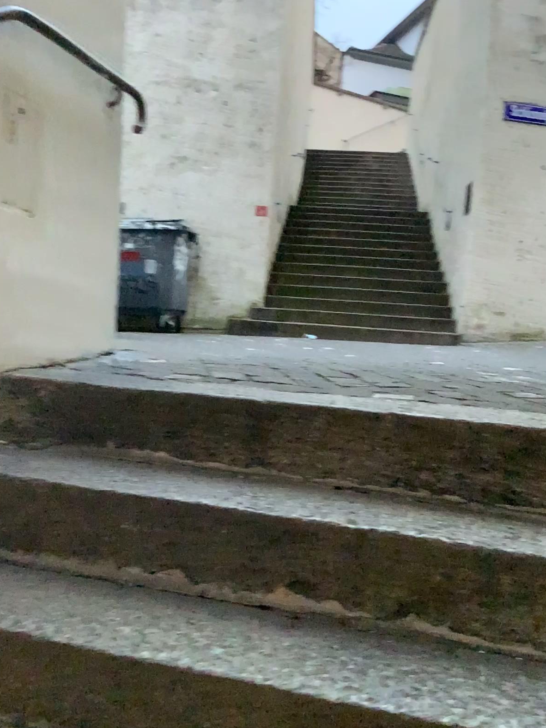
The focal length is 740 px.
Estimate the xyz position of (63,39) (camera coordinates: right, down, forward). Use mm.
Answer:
(-604, -938, 2131)

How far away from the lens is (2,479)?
1461 millimetres

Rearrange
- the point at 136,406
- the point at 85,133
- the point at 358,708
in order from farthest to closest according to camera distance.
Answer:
the point at 85,133 → the point at 136,406 → the point at 358,708

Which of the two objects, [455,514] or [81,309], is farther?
[81,309]

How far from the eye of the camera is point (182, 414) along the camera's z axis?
1658mm

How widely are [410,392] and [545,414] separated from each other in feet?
1.06

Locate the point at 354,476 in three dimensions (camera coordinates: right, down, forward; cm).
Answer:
(17, 24, 156)

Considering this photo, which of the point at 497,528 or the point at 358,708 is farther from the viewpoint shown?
the point at 497,528

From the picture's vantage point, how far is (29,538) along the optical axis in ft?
4.72

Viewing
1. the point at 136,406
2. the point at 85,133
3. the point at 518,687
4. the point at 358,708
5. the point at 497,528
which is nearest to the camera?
the point at 358,708

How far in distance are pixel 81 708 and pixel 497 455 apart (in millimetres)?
901

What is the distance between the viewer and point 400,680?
1.08 m

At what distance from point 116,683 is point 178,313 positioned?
179 cm

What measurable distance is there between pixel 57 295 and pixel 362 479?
1.15m

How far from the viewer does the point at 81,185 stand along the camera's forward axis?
2356 mm

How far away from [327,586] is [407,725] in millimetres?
322

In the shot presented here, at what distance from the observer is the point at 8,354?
76.4 inches

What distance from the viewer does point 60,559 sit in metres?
1.42

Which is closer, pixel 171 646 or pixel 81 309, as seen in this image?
pixel 171 646

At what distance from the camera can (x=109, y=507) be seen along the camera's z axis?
1401 millimetres

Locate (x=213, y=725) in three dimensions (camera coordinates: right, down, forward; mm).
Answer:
(-88, 530, 1071)

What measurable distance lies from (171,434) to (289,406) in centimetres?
28

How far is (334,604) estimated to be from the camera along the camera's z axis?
1.29m
